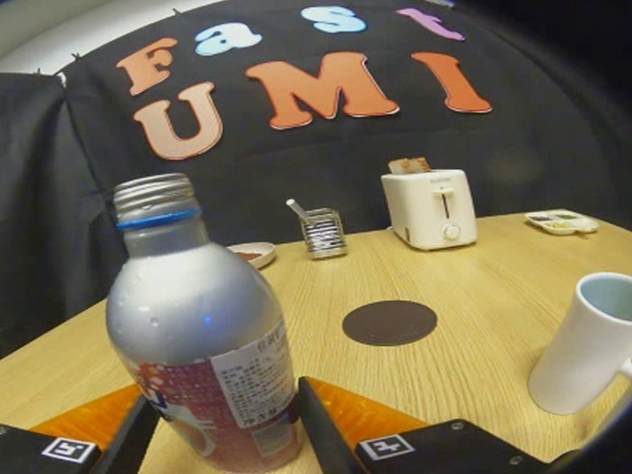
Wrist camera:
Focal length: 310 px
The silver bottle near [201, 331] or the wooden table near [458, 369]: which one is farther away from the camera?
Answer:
The wooden table, it's more distant.
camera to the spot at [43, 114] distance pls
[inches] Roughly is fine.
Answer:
About 32 inches from the camera.
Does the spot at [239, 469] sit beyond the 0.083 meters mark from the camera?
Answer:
yep
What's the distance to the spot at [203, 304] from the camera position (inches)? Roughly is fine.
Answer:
The camera is 4 inches from the spot at [203, 304].
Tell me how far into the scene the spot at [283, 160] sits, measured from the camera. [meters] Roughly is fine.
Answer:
The camera is 0.95 meters from the spot at [283, 160].
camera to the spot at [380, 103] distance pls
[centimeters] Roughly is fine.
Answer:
The camera is 83 centimeters from the spot at [380, 103].
